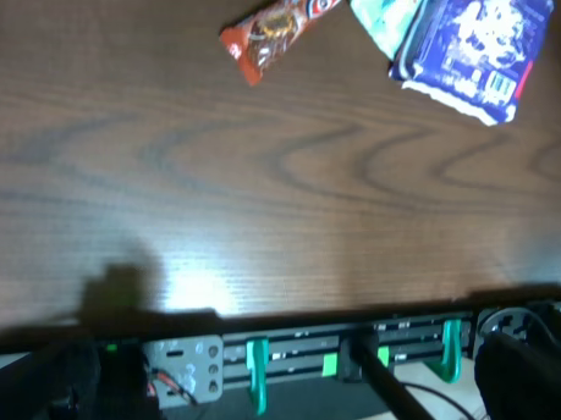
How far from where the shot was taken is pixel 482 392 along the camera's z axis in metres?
0.095

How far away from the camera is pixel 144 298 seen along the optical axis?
1.244ft

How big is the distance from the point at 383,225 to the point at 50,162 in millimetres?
327

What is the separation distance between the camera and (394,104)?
0.413m

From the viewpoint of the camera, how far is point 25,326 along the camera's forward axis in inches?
13.98

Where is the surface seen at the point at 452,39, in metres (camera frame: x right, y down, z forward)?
(0.155, -0.153, 0.353)

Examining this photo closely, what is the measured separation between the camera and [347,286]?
43.6cm

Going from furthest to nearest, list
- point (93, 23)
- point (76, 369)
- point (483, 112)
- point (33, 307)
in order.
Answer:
point (483, 112) → point (33, 307) → point (93, 23) → point (76, 369)

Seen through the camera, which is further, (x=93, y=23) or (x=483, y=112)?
(x=483, y=112)

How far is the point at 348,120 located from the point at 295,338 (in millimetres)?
231

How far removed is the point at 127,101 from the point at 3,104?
0.313 feet

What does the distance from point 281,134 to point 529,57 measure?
25.2cm

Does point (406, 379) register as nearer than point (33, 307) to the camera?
No

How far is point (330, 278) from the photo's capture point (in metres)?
0.429

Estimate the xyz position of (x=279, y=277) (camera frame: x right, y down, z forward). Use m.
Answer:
(-0.001, 0.070, 0.412)

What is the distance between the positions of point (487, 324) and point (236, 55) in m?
0.410

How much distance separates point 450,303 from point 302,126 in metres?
0.284

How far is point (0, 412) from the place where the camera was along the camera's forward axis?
0.218 ft

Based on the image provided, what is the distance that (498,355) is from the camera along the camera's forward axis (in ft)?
0.286

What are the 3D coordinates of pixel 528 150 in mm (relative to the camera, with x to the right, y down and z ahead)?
(298, -71, 469)

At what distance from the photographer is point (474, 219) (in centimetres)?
46.6

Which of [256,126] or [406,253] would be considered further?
[406,253]

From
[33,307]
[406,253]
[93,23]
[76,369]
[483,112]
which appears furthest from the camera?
[406,253]
